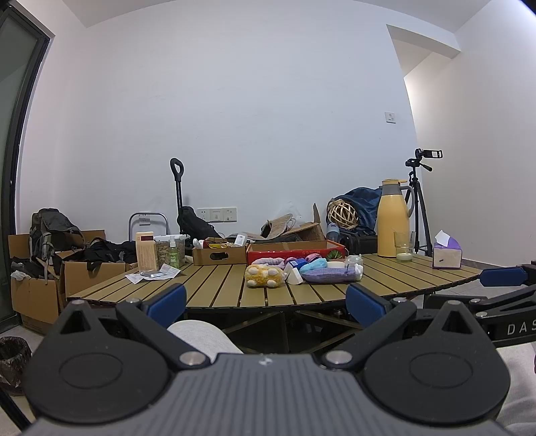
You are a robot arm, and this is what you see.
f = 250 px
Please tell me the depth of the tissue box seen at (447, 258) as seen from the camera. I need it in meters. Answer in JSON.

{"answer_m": 0.597}

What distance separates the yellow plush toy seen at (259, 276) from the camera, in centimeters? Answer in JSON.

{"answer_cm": 61.3}

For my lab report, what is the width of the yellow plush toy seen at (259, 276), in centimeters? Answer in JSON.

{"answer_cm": 5.4}

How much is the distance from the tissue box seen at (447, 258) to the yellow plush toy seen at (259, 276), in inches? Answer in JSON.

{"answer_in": 21.9}

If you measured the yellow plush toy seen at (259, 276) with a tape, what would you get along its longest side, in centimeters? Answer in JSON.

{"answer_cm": 10.2}

